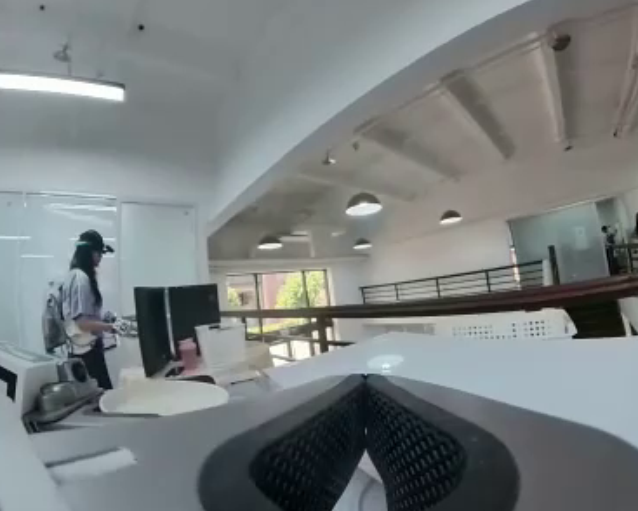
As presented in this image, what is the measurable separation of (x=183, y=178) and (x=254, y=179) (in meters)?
1.577

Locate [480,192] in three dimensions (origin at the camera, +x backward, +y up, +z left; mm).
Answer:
(-5542, 1558, -3920)

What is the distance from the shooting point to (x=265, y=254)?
6.448 m

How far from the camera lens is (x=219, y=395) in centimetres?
34.6

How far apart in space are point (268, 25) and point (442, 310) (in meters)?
3.113

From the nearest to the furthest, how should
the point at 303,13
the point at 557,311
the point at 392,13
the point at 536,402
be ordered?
the point at 536,402
the point at 557,311
the point at 392,13
the point at 303,13

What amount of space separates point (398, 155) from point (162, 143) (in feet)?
12.995

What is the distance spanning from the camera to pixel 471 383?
22.8 centimetres

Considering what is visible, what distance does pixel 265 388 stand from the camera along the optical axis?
1.193 ft

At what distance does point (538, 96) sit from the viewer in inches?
116.74

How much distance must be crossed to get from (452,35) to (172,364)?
230.6 cm

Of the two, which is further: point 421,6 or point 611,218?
point 611,218

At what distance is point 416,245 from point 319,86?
5.903 m

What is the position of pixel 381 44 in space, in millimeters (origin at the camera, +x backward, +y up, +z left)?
(-1211, 1205, -312)

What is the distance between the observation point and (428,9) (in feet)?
3.137

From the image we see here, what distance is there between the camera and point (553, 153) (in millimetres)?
4185

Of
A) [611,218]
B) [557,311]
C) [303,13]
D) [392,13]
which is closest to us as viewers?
[557,311]

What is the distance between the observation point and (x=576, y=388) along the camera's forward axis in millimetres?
147

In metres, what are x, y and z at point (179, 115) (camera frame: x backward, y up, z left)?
(-3.302, 1.906, 2.006)

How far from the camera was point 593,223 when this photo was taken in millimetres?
3977

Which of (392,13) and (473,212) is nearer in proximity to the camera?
(392,13)

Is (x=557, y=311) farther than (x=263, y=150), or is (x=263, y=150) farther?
(x=263, y=150)

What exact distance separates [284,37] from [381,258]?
20.791ft
